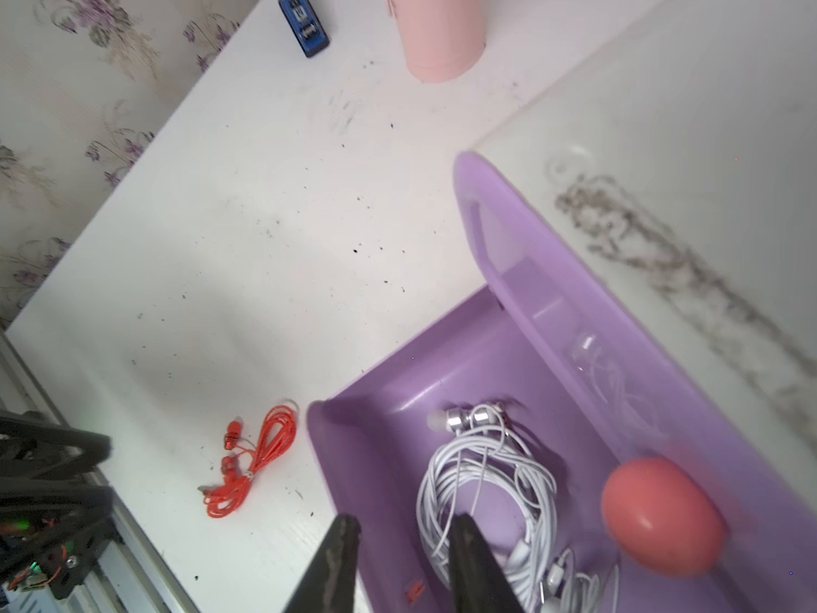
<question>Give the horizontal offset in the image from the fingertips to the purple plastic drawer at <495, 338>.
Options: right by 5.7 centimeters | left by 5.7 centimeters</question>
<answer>right by 5.7 centimeters</answer>
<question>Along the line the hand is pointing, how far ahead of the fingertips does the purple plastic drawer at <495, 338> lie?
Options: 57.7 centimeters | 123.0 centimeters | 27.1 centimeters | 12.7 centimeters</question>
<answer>12.7 centimeters</answer>
